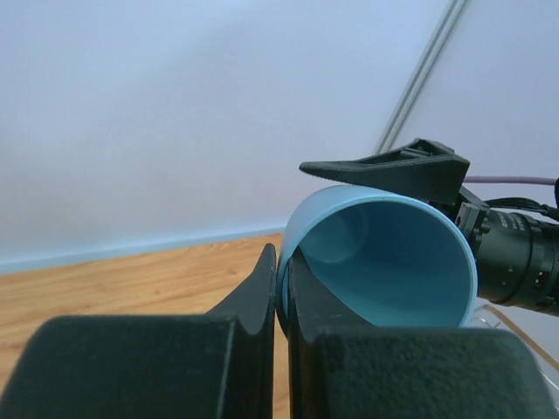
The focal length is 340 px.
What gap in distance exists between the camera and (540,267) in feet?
0.623

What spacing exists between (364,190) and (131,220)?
0.569m

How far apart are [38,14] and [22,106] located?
114mm

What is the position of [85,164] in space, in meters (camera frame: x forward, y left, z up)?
(0.511, 0.303, 0.072)

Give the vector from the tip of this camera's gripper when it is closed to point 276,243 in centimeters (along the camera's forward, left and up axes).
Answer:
(64.3, 2.0, -5.2)

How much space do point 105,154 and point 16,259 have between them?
22.5 centimetres

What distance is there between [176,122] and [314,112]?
11.25 inches

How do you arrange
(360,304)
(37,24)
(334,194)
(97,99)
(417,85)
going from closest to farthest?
1. (334,194)
2. (360,304)
3. (37,24)
4. (97,99)
5. (417,85)

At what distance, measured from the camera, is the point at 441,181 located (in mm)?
166

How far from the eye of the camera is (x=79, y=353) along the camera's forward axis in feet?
0.104

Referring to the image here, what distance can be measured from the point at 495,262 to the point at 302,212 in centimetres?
12.5

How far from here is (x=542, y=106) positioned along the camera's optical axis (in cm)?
62.6

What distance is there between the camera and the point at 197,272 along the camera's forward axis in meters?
0.638

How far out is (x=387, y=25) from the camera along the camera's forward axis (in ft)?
2.193

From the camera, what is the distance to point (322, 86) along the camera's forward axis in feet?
2.209

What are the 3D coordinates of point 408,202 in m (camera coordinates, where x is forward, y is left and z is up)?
(0.120, -0.043, 0.004)

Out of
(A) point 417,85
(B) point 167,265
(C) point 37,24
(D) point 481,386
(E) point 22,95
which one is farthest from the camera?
(A) point 417,85

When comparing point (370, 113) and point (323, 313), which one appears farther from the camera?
point (370, 113)

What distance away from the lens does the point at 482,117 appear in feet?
2.319

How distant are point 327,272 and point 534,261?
11.8 cm

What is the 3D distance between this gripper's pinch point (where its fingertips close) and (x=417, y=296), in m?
0.065

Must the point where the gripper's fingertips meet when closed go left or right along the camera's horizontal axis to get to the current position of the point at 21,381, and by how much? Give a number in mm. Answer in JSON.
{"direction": "left", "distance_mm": 23}

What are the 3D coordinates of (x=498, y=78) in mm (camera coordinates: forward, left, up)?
(679, -429, 268)

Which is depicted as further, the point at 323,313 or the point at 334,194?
the point at 334,194

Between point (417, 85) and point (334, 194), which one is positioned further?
point (417, 85)

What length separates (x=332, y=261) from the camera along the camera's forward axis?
20.0cm

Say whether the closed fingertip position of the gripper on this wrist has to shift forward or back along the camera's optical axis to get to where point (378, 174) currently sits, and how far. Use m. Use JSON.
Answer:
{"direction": "forward", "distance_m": 0.022}
